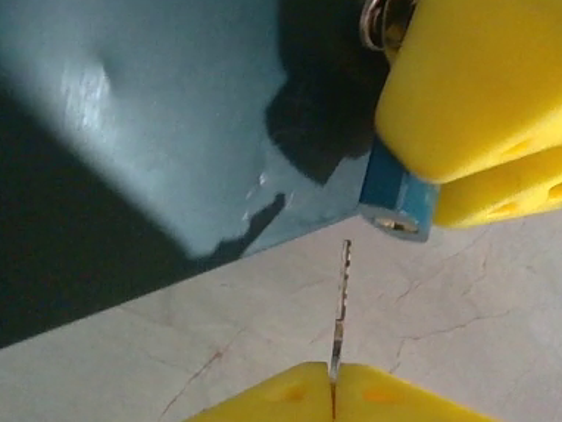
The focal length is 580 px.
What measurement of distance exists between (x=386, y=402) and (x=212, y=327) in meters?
0.094

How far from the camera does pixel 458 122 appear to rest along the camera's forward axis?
7.8 centimetres

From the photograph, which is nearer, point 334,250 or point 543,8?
point 543,8

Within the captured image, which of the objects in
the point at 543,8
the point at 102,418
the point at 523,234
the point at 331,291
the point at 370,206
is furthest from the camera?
the point at 523,234

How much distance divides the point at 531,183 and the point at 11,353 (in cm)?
11.2

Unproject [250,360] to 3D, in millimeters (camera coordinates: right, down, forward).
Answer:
(-8, 42, 167)

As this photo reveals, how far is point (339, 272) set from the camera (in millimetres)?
213

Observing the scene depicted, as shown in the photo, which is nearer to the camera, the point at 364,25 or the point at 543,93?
the point at 543,93

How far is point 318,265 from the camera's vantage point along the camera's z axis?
0.208m

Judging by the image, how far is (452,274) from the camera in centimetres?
26.2

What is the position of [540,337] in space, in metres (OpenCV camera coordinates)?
(0.129, 0.063, 0.280)

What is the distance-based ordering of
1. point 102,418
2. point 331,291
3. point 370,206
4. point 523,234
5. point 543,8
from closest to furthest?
point 543,8
point 370,206
point 102,418
point 331,291
point 523,234

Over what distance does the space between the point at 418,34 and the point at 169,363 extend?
10.8cm

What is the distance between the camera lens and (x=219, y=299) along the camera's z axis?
0.567 feet

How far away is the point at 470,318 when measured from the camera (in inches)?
9.86

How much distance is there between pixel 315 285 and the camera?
0.201 meters

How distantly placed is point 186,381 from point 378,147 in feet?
0.294

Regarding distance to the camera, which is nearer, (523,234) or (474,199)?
(474,199)

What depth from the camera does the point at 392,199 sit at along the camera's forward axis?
88 mm

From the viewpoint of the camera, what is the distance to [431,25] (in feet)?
0.254

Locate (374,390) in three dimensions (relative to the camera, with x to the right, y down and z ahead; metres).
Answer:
(0.013, 0.025, 0.081)

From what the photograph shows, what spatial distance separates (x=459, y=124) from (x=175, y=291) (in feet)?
0.354
